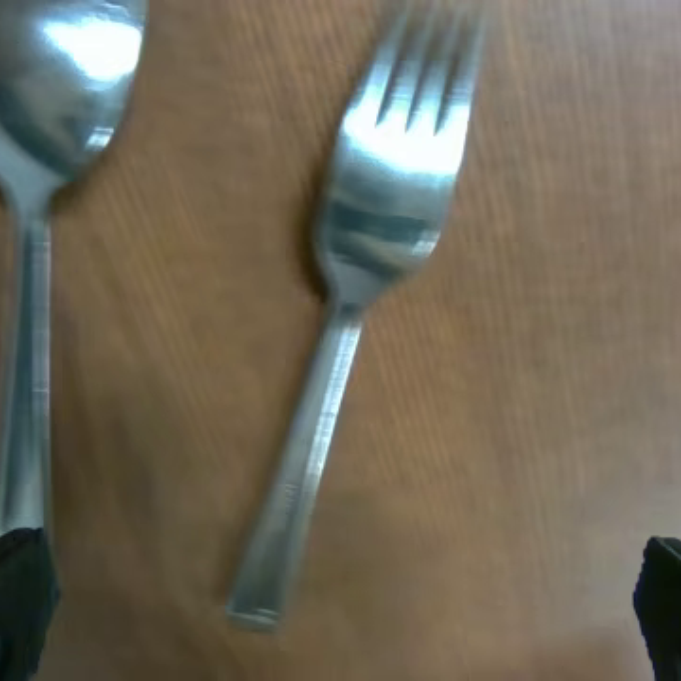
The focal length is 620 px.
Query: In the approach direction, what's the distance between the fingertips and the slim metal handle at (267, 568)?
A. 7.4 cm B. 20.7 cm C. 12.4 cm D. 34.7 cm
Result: A
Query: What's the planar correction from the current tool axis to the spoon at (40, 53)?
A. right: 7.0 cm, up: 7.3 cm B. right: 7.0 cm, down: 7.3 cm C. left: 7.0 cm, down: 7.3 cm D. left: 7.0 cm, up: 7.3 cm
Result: D
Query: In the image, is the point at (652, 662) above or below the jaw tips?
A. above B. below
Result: B
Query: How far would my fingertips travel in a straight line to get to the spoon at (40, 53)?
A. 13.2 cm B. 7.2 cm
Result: A
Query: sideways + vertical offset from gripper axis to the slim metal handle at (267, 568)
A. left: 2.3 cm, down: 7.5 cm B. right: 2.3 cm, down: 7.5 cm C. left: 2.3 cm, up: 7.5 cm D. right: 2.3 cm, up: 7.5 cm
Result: A
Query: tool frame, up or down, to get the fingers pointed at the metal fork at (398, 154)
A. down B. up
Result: B
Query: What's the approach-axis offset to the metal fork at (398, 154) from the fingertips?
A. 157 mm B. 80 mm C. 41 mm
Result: B
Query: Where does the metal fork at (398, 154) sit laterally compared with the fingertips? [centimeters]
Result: Right: 1.3 cm.
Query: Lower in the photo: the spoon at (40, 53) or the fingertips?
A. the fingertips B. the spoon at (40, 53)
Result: A
